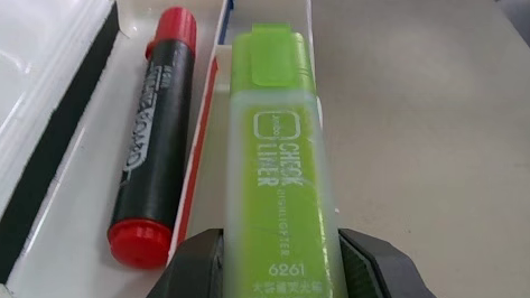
What's the red marker at pixel column 151, row 155's width? I need it in cm. No need to be exact. Say it as you would aloud.
Two centimetres
need distance the green highlighter at pixel column 281, row 199 to the red marker at pixel column 151, row 155
I need it in cm. No need to be exact. Say it as you would aloud.
Six centimetres
